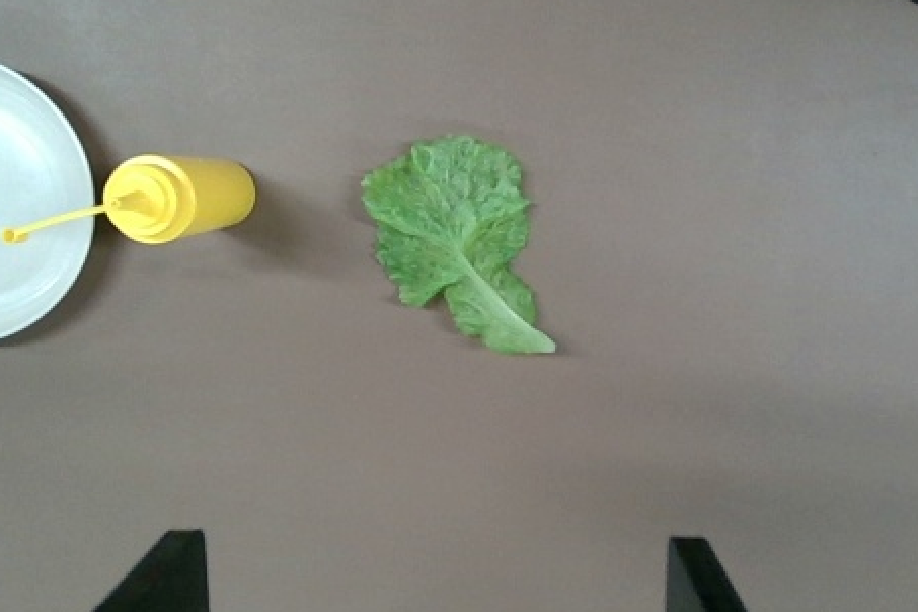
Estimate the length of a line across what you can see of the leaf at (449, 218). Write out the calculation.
True span ≈ 13.8 cm
Edges: (436, 141), (470, 334)
Apparent span = √((470 − 436)² + (334 − 141)²) = 196 px
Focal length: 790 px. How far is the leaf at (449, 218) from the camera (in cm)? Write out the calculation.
Depth = focal length × true span ÷ apparent span = 790 × 13.8 ÷ 196 = 55.6 cm
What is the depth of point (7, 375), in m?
0.564
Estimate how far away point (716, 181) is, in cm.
56.8
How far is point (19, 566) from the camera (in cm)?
58.0
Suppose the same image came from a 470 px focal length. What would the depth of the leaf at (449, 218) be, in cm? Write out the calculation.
Depth = focal length × true span ÷ apparent span = 470 × 13.8 ÷ 196 = 33.1 cm
